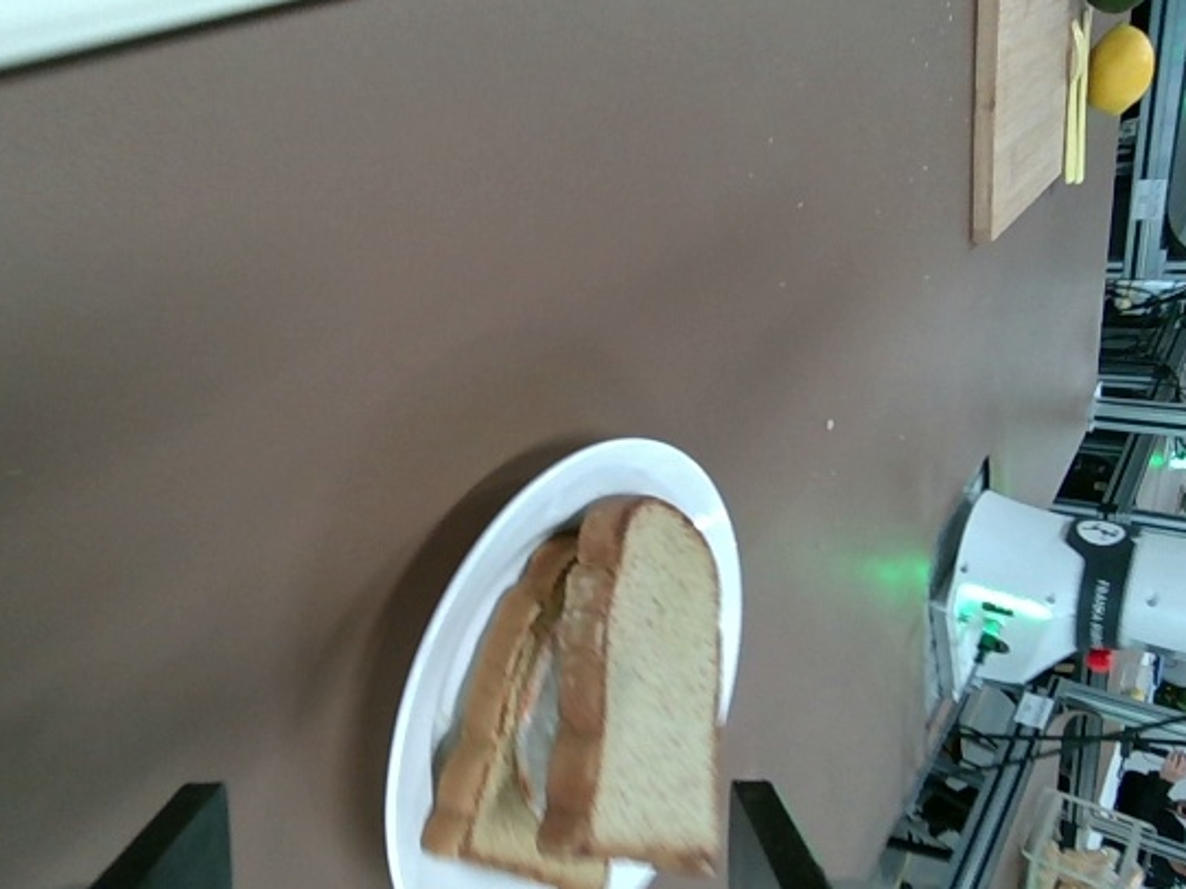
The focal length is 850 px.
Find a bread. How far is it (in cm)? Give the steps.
Location: (631, 776)
Endpoints: (627, 856), (661, 501)
Apparent size = √((661 − 627)² + (856 − 501)²) = 357 px
True size ≈ 13.4 cm
Distance from the camera = focal length × true size ÷ apparent size = 850 × 13.4 ÷ 357 = 31.9 cm
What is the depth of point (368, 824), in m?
0.300
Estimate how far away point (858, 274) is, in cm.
56.1
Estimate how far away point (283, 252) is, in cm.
24.4
